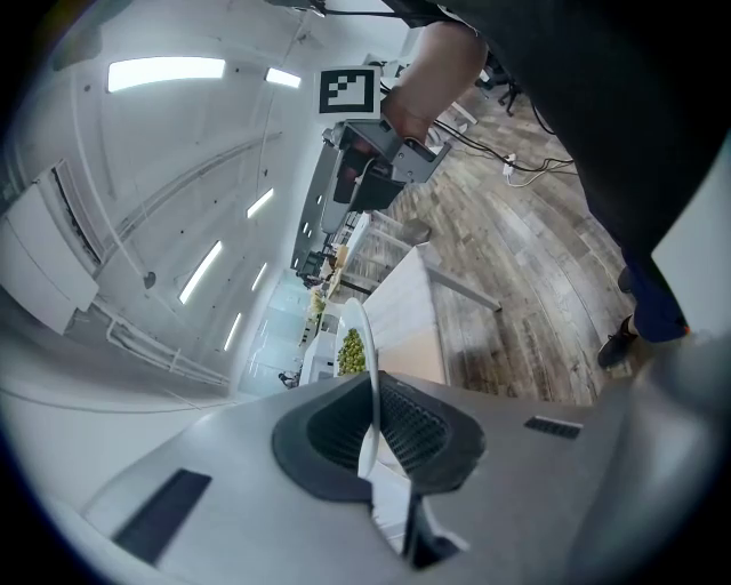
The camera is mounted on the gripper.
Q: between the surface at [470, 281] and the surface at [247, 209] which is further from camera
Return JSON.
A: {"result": "surface at [247, 209]"}
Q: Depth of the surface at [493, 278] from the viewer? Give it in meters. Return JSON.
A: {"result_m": 1.04}
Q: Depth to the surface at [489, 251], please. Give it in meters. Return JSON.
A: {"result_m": 1.12}
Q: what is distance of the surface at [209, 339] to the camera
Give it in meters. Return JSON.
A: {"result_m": 3.97}
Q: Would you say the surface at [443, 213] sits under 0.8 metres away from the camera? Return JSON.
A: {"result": false}
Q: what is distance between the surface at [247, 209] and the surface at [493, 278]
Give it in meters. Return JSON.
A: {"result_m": 4.21}
